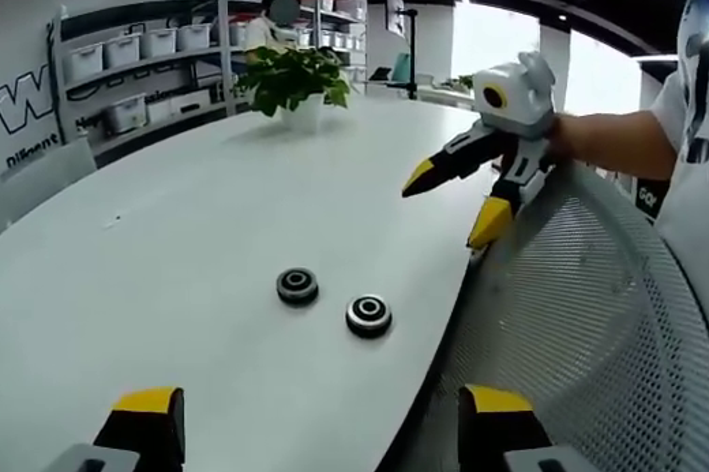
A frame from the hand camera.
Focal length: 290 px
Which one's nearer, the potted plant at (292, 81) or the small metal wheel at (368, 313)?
the small metal wheel

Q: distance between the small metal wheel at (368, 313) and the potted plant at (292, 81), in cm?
77.7 cm

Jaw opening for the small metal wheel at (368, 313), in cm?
4.1 cm

